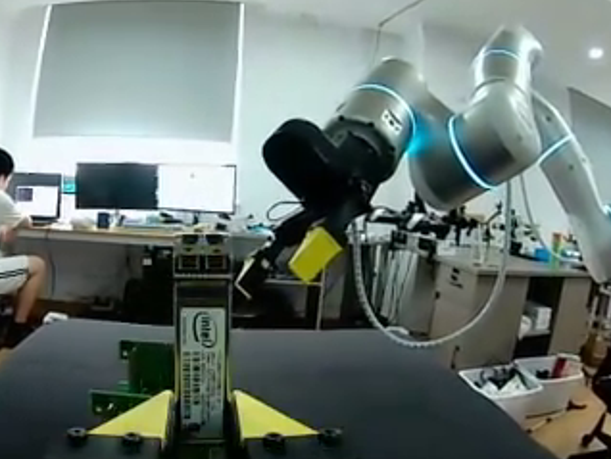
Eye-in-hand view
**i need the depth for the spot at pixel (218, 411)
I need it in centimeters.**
10.5 centimeters.

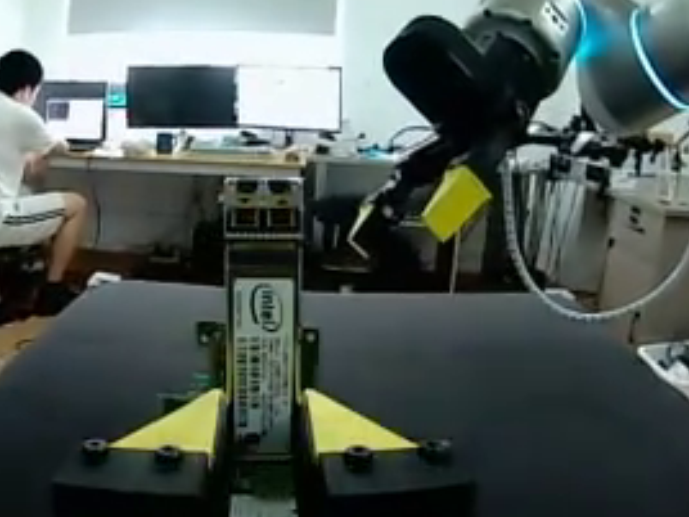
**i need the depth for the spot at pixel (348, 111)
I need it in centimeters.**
294.0 centimeters.

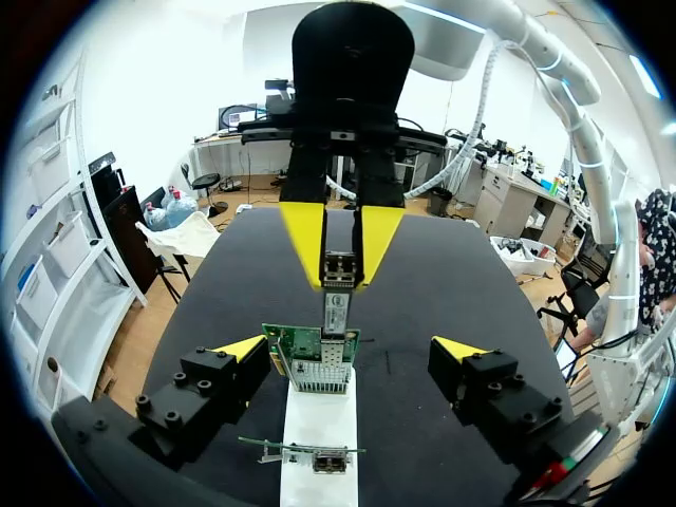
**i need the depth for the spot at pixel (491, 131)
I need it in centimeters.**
213.9 centimeters.

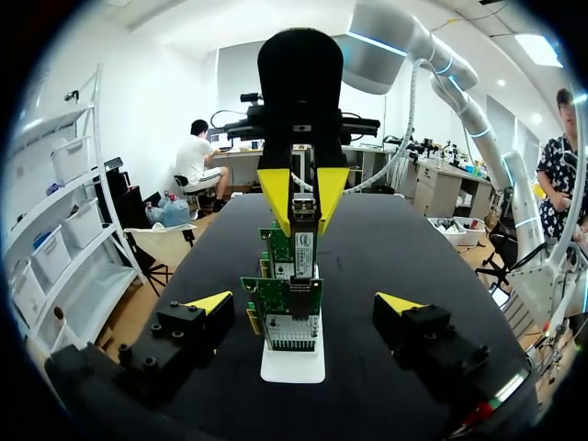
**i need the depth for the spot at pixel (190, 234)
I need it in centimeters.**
77.9 centimeters.

